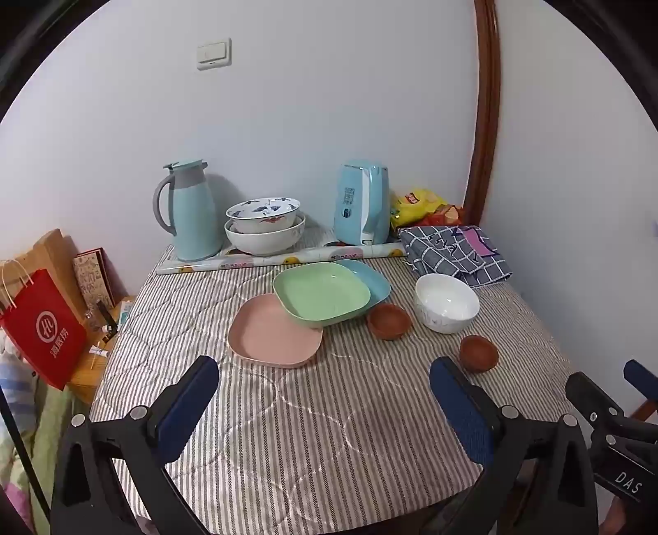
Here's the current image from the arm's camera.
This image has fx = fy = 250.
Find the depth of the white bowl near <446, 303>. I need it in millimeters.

About 429mm.

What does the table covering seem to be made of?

Striped, quilted fabric

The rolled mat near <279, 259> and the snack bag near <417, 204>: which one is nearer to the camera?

The rolled mat.

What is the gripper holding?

Nothing

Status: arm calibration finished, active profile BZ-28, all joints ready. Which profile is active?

The active profile is BZ-28.

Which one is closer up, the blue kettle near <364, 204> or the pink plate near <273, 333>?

The pink plate.

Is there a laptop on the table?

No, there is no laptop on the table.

